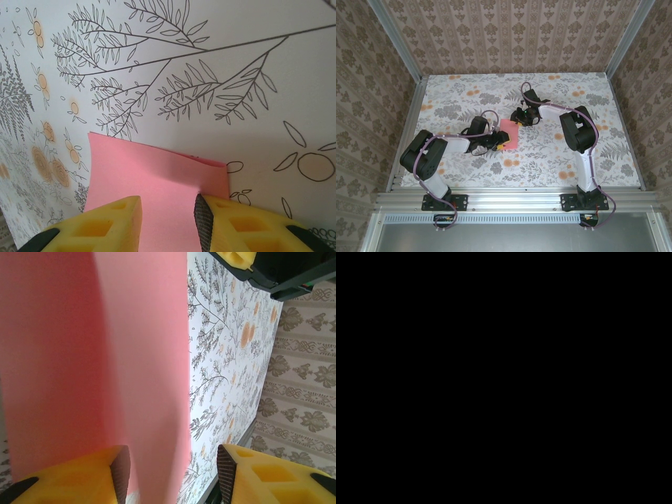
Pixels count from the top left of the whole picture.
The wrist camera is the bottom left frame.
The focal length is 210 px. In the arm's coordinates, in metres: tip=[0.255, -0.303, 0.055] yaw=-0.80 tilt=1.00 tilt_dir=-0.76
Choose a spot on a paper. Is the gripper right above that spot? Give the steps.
Paper: pixel (94, 357)
Spot straight below the gripper: (112, 425)
Error right in the image ≈ -0.005 m
Error up in the image ≈ 0.041 m
Image right, in the arm's axes = (cos(yaw), sin(yaw)) = (cos(-0.80), sin(-0.80)) = (0.697, -0.717)
Image up, in the arm's axes = (-sin(yaw), cos(yaw)) = (0.717, 0.697)
Move = error right · image right + error up · image up = -0.005 · (0.697, -0.717) + 0.041 · (0.717, 0.697) = (0.026, 0.032) m
Goal = tip + move = (0.255, -0.303) + (0.026, 0.032) = (0.281, -0.271) m
Distance to move = √(0.026² + 0.032²) = 0.041 m
Lined up (within 0.02 m)? 0.041 ≥ 0.02, so no
